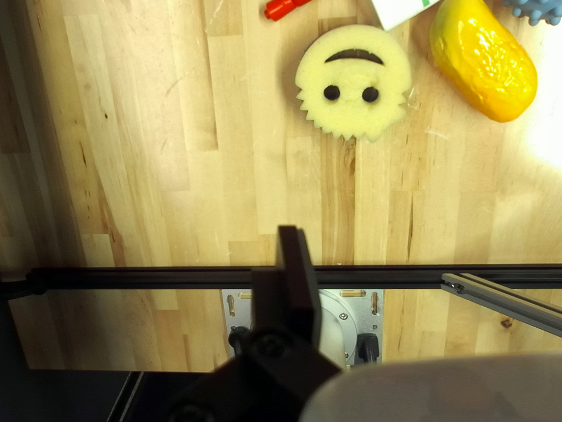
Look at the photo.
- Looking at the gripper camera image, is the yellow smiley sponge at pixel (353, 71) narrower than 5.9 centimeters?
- no
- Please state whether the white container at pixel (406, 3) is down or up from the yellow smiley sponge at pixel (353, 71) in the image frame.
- up
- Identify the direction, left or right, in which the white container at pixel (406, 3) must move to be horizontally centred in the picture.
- left
